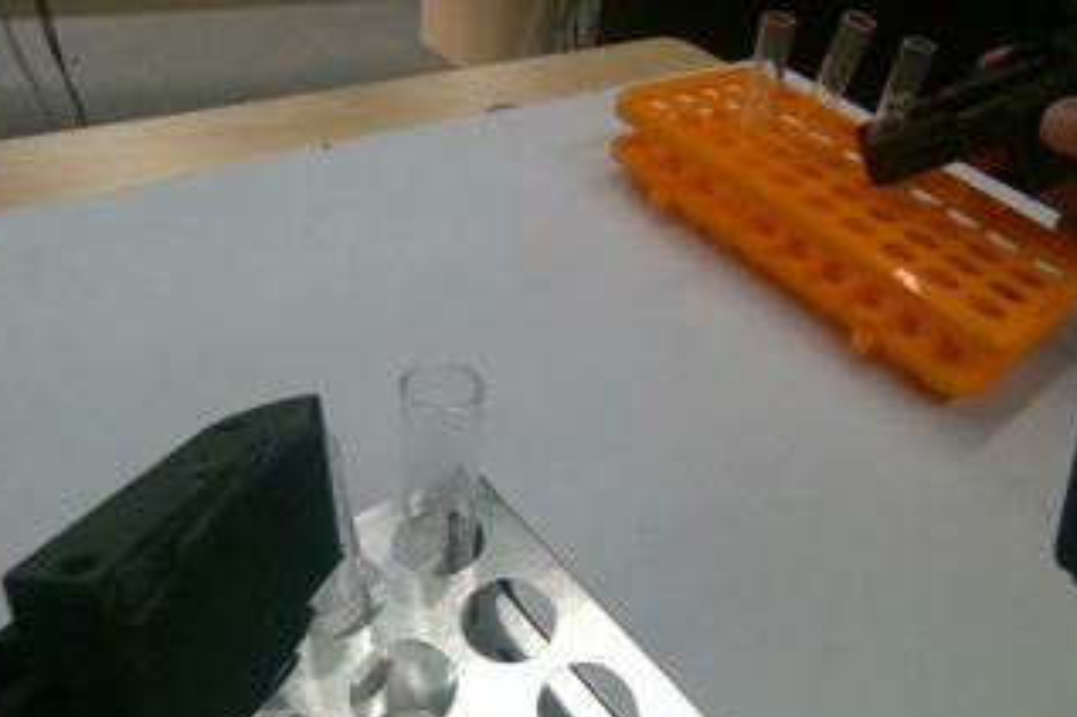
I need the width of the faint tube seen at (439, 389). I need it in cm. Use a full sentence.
The true width of the faint tube seen at (439, 389) is 1.4 centimetres.

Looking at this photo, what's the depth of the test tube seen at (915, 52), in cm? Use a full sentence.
The test tube seen at (915, 52) lies at roughly 32.9 centimetres from the camera.

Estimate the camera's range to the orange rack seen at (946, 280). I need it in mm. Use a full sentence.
The camera sees the orange rack seen at (946, 280) at a depth of 328 millimetres.

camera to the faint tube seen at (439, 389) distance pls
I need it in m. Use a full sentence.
The camera is separated from the faint tube seen at (439, 389) by 0.135 metres.

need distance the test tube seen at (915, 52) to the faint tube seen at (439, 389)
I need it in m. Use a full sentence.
The test tube seen at (915, 52) and the faint tube seen at (439, 389) sit about 0.299 metres from each other.

